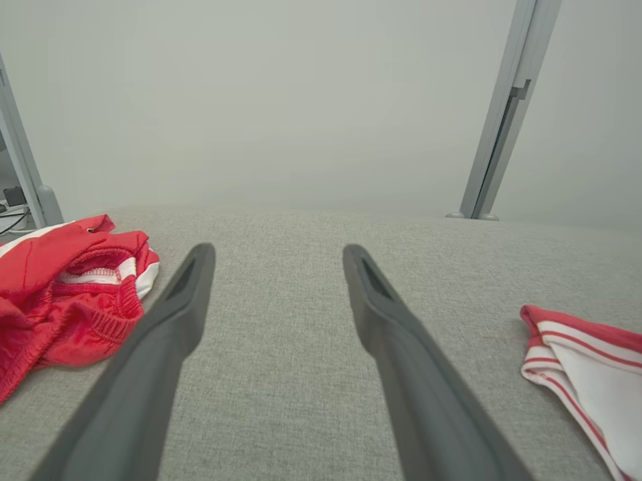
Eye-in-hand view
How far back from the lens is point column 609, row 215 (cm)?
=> Roughly 70.6 centimeters from the viewpoint.
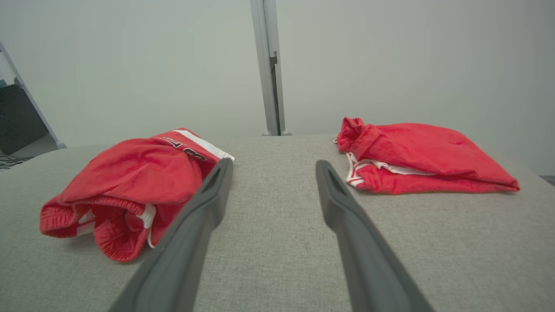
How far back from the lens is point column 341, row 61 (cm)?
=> Roughly 59.6 centimeters from the viewpoint.
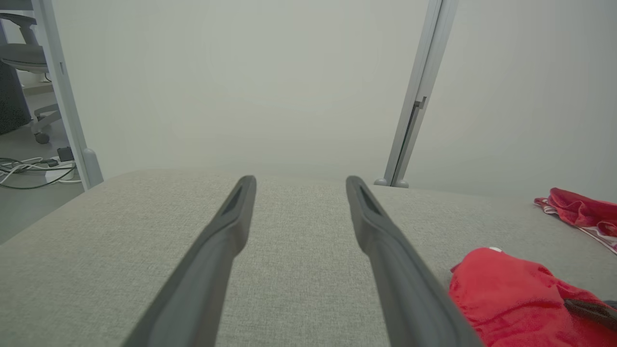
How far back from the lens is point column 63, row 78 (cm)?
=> Roughly 64.9 centimeters from the viewpoint.
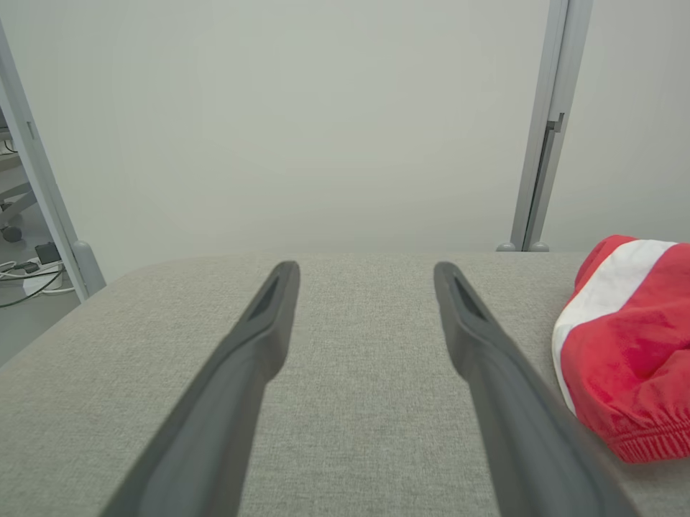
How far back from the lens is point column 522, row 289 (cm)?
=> Roughly 33.9 centimeters from the viewpoint.
